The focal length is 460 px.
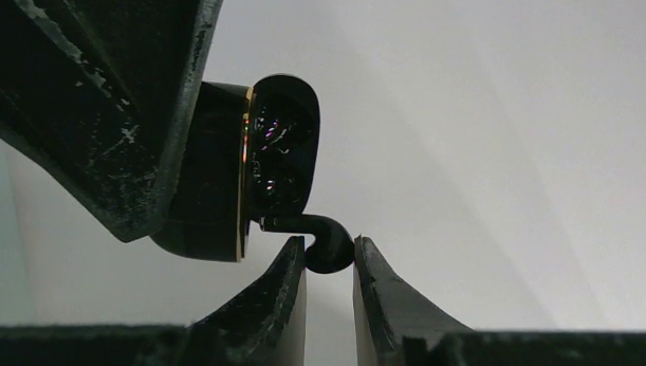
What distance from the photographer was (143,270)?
0.608m

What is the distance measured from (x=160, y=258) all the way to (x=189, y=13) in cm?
57.7

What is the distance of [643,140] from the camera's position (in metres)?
0.647

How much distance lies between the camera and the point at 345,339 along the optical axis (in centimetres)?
64.3

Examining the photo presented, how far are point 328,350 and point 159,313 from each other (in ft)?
0.781

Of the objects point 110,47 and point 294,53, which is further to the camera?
point 294,53

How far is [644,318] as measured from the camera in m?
0.663

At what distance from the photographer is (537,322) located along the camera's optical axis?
64.9 centimetres

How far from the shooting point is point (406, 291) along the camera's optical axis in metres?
0.095

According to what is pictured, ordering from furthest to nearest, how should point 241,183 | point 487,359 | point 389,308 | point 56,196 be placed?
point 56,196
point 241,183
point 389,308
point 487,359

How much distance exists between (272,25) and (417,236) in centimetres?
34.2

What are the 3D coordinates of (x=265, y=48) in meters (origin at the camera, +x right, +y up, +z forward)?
(-0.075, 0.177, 0.601)

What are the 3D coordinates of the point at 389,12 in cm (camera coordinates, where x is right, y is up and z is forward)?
(8.9, 22.7, 60.5)

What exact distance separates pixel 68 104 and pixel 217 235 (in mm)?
53

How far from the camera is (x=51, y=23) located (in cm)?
8.2

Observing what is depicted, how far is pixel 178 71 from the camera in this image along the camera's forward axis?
0.297 feet

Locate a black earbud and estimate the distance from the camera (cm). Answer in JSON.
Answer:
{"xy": [329, 242], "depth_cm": 14.1}

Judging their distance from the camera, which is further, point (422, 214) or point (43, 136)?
point (422, 214)
